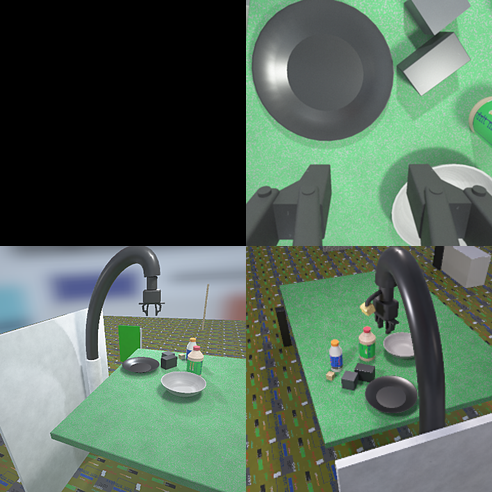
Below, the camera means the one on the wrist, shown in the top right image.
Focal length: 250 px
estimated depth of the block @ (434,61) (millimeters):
306
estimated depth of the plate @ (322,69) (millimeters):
355
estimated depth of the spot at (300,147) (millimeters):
403
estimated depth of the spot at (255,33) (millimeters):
338
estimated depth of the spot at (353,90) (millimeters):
368
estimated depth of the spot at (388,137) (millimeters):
402
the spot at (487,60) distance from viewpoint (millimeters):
363
